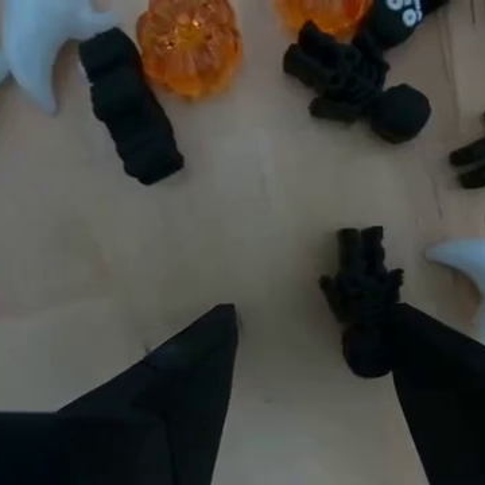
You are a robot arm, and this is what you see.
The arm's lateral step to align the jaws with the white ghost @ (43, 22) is 58 millimeters to the left.
